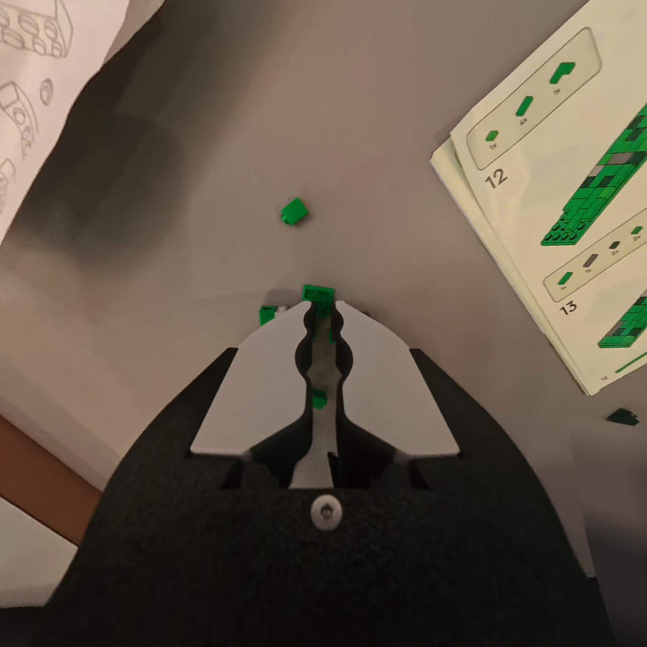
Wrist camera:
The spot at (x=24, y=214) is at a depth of 12.6 centimeters.
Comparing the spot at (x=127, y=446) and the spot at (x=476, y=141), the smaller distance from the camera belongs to the spot at (x=476, y=141).
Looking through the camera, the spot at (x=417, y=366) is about 8.9 centimeters away.
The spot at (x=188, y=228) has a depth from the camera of 13.0 centimeters.
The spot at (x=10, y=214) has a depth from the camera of 8.7 centimeters.
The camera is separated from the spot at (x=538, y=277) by 14.1 centimeters.
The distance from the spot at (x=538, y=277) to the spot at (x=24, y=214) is 25.3 centimeters.
